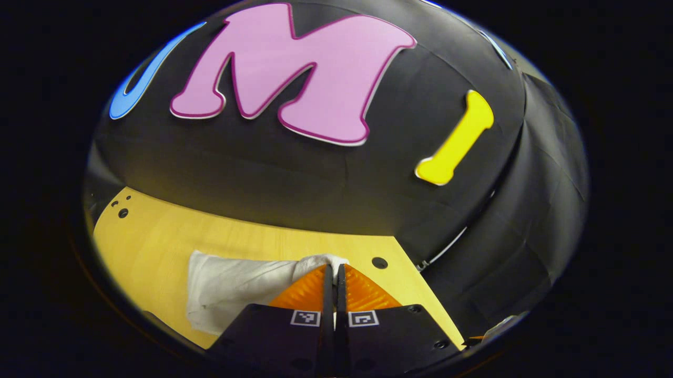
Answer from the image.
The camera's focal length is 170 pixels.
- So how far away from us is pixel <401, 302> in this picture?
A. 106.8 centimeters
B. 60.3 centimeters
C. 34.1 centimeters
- C. 34.1 centimeters
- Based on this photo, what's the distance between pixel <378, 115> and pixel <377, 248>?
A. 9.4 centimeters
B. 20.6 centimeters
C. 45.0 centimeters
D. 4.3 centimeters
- C. 45.0 centimeters
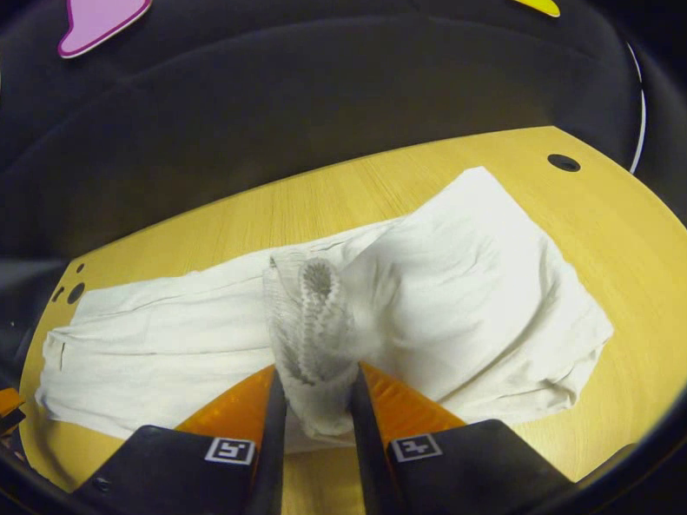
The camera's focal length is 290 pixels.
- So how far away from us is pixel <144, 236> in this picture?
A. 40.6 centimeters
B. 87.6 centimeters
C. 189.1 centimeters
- A. 40.6 centimeters
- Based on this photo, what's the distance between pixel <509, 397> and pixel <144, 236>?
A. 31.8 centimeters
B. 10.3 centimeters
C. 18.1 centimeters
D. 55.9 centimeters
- D. 55.9 centimeters
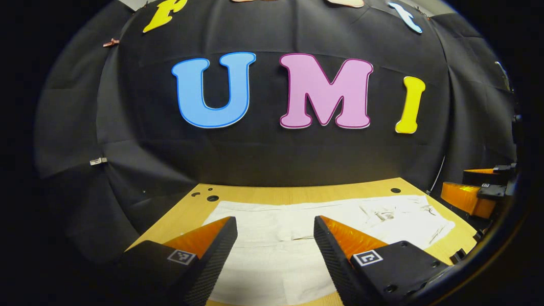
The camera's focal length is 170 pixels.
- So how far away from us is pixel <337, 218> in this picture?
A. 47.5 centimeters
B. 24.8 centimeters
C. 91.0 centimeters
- A. 47.5 centimeters
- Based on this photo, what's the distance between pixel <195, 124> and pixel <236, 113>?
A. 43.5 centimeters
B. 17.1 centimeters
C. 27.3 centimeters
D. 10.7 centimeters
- B. 17.1 centimeters
